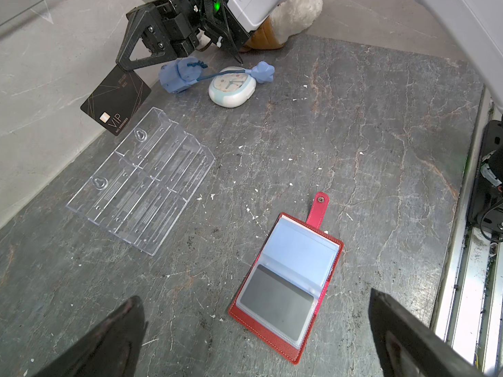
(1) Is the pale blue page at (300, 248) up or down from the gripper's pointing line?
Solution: down
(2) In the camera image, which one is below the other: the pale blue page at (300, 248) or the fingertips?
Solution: the fingertips
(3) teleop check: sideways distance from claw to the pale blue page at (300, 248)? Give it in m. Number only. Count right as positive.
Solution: 0.06
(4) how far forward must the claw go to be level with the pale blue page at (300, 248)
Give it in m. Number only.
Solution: 0.20
